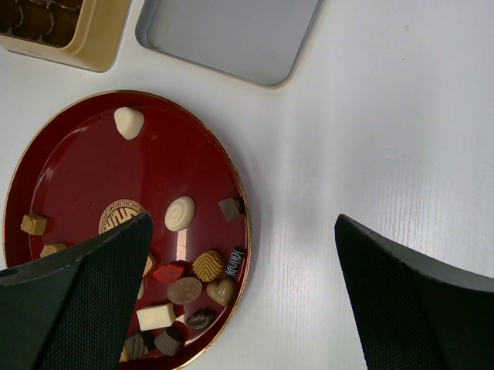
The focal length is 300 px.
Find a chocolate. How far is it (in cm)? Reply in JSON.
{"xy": [201, 320], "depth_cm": 29.7}
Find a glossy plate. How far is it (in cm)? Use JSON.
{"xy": [85, 177], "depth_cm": 35.2}
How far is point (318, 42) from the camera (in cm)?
29.2
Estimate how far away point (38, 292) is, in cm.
6.9
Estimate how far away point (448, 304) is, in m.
0.066
